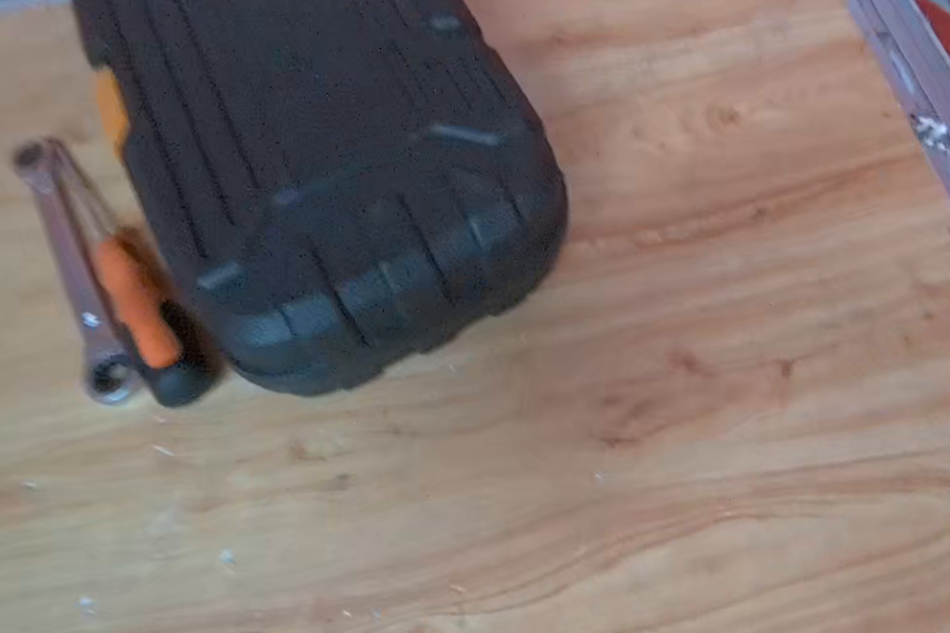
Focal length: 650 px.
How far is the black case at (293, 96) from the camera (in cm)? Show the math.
True size ≈ 13.1 cm
Edges: (131, 178), (466, 11)
Apparent size = √((466 − 131)² + (178 − 11)²) = 374 px
Depth = focal length × true size / apparent size = 650 × 13.1 / 374 = 22.8 cm
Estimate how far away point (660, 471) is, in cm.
25.1
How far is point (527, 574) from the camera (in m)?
0.24
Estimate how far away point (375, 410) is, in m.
0.26
